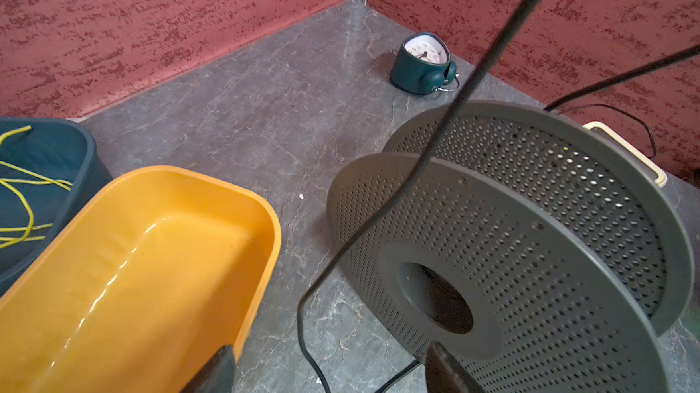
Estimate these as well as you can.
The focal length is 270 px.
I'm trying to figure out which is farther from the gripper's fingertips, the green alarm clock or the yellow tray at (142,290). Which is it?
green alarm clock
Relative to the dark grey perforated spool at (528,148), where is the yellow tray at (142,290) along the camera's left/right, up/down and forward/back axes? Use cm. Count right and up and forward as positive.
[-28.4, -10.4, 10.5]
